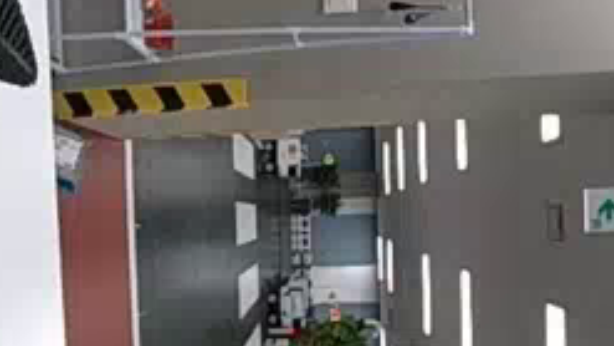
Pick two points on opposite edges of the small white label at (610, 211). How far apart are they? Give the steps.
True size ≈ 23.0 cm
Endpoints: (610, 187), (610, 232)
Size in pixels = 232 − 187 = 45 px
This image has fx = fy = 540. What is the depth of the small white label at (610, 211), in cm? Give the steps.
Distance = focal length × true size / size in pixels = 540 × 23.0 / 45 = 276.0 cm
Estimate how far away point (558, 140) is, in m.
3.708
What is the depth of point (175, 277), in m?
3.946
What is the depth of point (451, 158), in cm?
680.2
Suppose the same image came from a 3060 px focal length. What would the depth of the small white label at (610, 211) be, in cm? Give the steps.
Distance = focal length × true size / size in pixels = 3060 × 23.0 / 45 = 1564.0 cm
